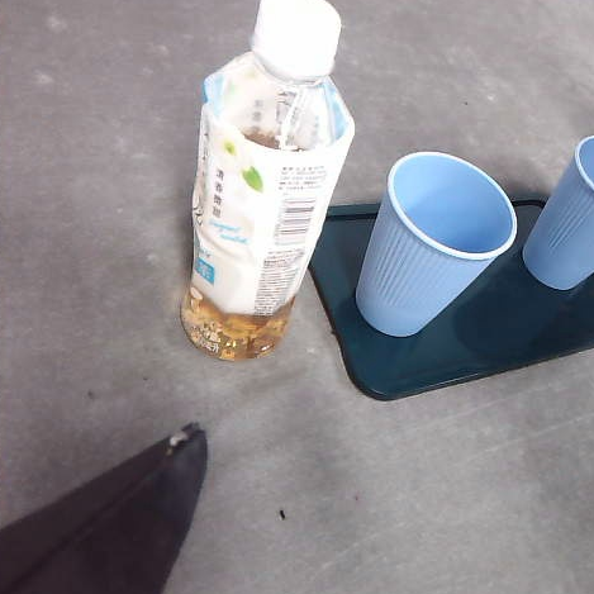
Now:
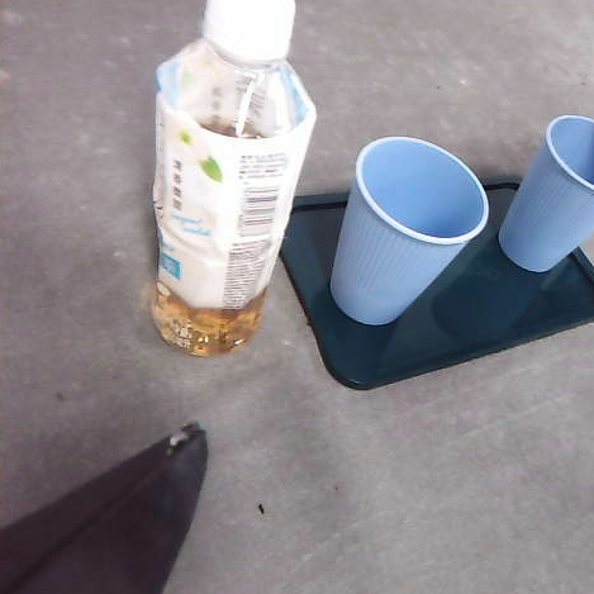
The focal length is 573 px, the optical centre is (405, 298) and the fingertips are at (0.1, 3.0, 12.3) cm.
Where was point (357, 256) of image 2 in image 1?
[385, 268]
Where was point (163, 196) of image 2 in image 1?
[203, 204]
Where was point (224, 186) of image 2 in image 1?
[264, 196]
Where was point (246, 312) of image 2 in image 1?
[275, 319]
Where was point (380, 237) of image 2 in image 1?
[409, 250]
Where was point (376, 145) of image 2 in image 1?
[408, 159]
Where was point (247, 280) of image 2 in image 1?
[279, 288]
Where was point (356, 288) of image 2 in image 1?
[382, 299]
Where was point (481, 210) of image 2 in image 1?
[510, 227]
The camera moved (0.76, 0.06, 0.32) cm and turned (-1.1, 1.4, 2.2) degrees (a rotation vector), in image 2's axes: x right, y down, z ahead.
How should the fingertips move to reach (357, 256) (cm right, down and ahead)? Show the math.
In image 1: (385, 268)
Lens distortion: small
Without the rotation = (385, 268) rotated by (1.1, -1.4, -2.2) degrees = (370, 258)
Shift in x = 370 - 357 = 13 px
Pixels from centre = 370 - 405 = -35 px
Depth = (focal length * move right - pixels from centre * move ahead) / shift = (573 * 0.76 - (-35) * 0.32) / 13 = (435.48 - (-11.2)) / 13 = 446.68 / 13 = 34.4 cm
Right of the camera = (x - centre x) * depth / focal length = (357 - 405) * 34.4 / 573 = -2.9 cm
Down from the camera = (y - centre y) * depth / focal length = (256 - 298) * 34.4 / 573 = -2.5 cm
From the fingertips = (right, down, depth) - fingertips = (-2.9, -2.5, 34.4) - (0.1, 3.0, 12.3) = (-3.0, -5.5, 22.1) cm
Between the fingers? no
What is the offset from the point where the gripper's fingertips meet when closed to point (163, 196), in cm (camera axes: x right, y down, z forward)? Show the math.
In image 1: (203, 204)
Lens distortion: small
Without the rotation = (203, 204) rotated by (1.1, -1.4, -2.2) degrees = (183, 200)
Shift in x = 183 - 163 = 20 px
Pixels from centre = 183 - 405 = -222 px
Depth = (focal length * move right - pixels from centre * move ahead) / shift = (573 * 0.76 - (-222) * 0.32) / 20 = (435.48 - (-71.04)) / 20 = 506.52 / 20 = 25.3 cm
Right of the camera = (x - centre x) * depth / focal length = (163 - 405) * 25.3 / 573 = -10.7 cm
Down from the camera = (y - centre y) * depth / focal length = (196 - 298) * 25.3 / 573 = -4.5 cm
From the fingertips = (right, down, depth) - fingertips = (-10.7, -4.5, 25.3) - (0.1, 3.0, 12.3) = (-10.8, -7.5, 13.0) cm
Between the fingers? no
